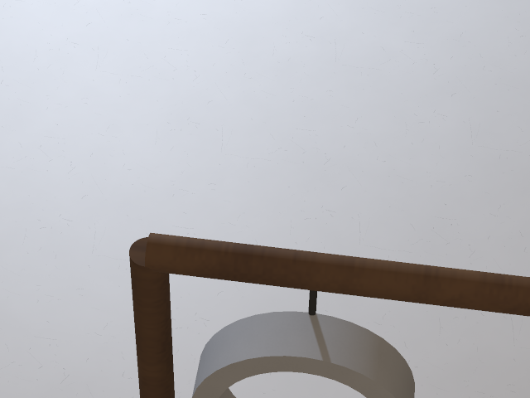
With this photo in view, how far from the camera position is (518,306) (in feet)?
2.07

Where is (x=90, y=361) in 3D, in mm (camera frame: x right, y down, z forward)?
(-133, 124, 1189)

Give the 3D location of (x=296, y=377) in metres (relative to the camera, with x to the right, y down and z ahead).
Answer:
(0.024, 0.136, 1.183)

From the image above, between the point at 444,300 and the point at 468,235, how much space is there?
0.65 metres

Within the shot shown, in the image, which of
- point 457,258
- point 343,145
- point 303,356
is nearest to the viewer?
point 303,356

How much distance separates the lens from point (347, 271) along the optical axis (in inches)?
25.06

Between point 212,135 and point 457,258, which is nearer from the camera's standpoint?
point 457,258

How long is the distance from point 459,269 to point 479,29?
0.85 meters

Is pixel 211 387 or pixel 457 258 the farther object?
pixel 457 258

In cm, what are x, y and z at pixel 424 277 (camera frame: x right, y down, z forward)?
(6.5, 3.2, 63.4)

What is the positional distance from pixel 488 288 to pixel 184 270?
125 millimetres

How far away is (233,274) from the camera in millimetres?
642

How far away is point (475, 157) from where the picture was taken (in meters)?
1.34

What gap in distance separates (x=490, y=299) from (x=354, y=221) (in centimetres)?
65.9

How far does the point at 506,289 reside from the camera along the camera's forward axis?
631mm

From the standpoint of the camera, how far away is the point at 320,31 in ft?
4.76

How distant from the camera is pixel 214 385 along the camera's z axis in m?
0.67

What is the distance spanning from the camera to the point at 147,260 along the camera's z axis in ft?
2.11

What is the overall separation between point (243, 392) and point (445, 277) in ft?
1.83

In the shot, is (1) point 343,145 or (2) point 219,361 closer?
(2) point 219,361

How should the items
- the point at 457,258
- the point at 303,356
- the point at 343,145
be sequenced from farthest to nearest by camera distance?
the point at 343,145
the point at 457,258
the point at 303,356

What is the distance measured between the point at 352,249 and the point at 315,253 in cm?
62.9

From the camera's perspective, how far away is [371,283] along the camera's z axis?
2.086 feet
